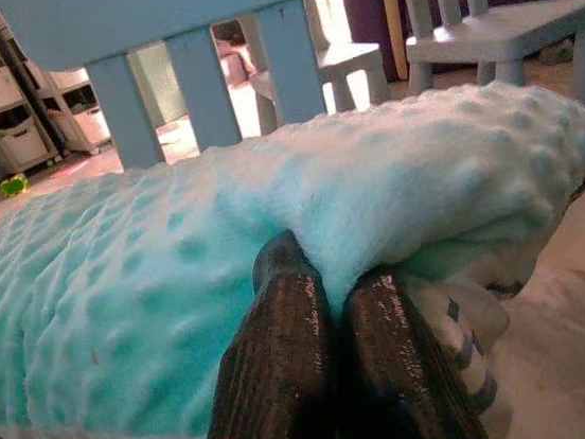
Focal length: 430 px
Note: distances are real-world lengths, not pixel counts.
Pixel (x=334, y=209) and pixel (x=158, y=280): distance? Answer: 5.7 cm
If you measured straight from pixel (x=163, y=339) to pixel (x=366, y=66) with a ruler, what would you get? Answer: 101.6 cm
Work out how far pixel (x=218, y=391) is from pixel (x=510, y=141). Answer: 9.5 cm
What distance separates pixel (x=334, y=209) from the camera? Answer: 8.4 cm
At what distance from the camera does pixel (x=158, y=280) appear? Answer: 11.5 cm
Pixel (x=366, y=66): how much farther than pixel (x=163, y=339)? Answer: 91.3 cm
Which one is farther, camera-wise: pixel (x=510, y=141) or pixel (x=295, y=314)? Answer: pixel (x=510, y=141)
